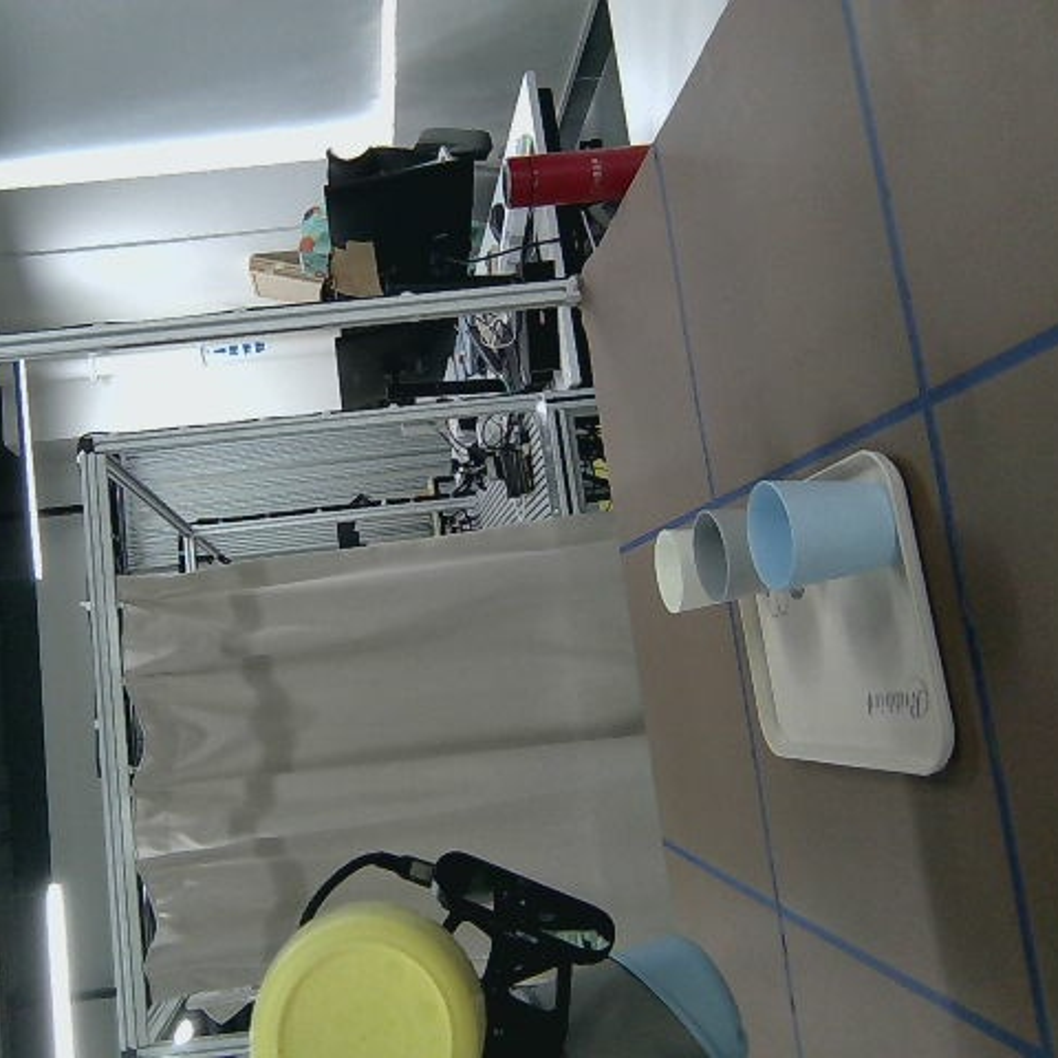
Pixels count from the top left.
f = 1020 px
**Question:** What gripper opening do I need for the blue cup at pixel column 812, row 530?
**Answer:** Roughly 6.6 cm.

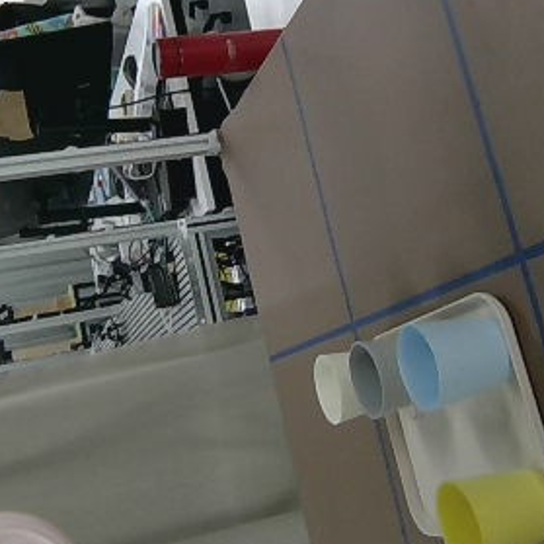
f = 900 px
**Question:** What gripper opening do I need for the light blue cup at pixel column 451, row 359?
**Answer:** Roughly 6.6 cm.

